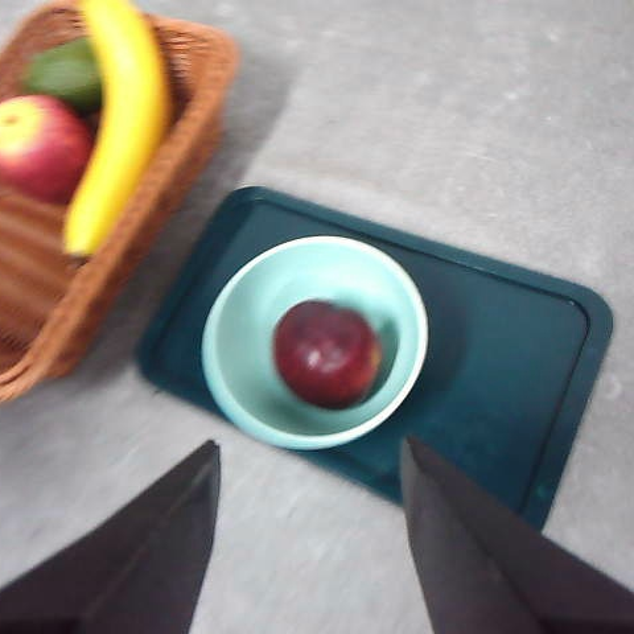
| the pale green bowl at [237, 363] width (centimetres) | 12 |
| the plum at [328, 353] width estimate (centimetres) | 6 |
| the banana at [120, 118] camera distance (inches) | 16 |
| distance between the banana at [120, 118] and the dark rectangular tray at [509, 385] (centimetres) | 31 |
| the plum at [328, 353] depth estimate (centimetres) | 31 |
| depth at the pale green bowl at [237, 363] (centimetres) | 34 |
